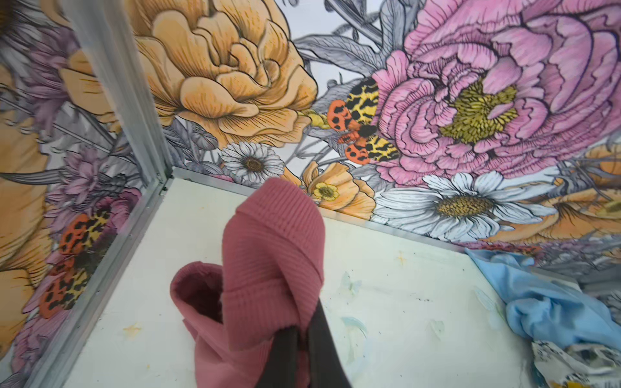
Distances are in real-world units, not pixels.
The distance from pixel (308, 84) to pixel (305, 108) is 3.6 cm.
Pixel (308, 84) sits 30.4 cm from the camera.
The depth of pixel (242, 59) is 28.9 cm.
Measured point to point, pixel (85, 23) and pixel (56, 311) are 36.4 cm apart.
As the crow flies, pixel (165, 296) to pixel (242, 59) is 35.4 cm.
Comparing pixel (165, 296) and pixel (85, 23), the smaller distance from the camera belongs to pixel (85, 23).
